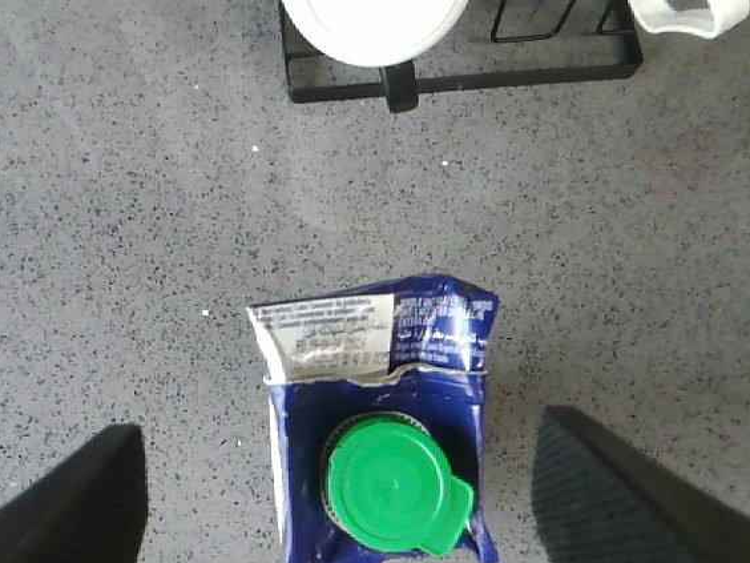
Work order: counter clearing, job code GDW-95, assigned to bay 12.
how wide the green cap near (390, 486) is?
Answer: 39 millimeters
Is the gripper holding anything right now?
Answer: No, nothing
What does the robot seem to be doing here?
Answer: It seems to be moving in from above to pick something up from the speckled grey surface, though the exact task isn't clear.
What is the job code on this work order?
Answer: The job code is GDW-95.
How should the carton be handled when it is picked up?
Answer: Grip it gently by its sides and keep it upright so that it isn't crushed or spilled.
